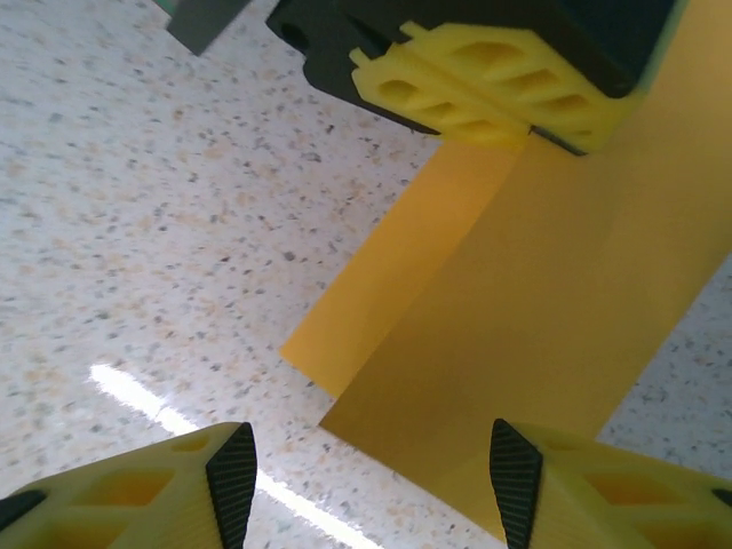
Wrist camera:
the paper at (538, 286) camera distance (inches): 4.2
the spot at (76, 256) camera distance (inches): 6.4
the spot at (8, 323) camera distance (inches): 6.3
